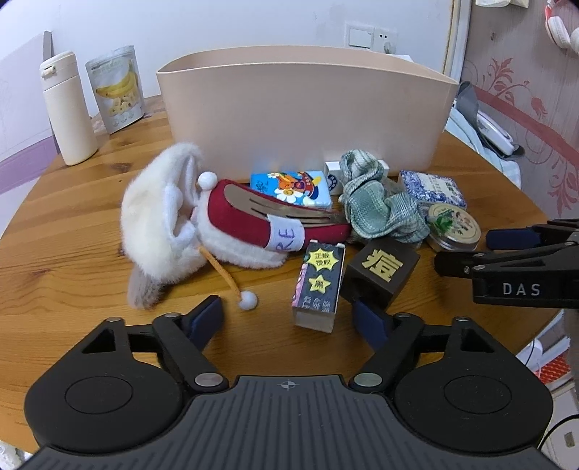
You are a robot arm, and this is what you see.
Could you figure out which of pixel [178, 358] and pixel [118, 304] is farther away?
pixel [118, 304]

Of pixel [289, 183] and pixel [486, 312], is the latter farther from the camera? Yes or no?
No

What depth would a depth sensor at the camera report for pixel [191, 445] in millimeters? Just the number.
38

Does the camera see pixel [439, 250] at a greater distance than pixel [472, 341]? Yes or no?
Yes

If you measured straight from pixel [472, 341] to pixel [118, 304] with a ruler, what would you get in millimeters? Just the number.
202

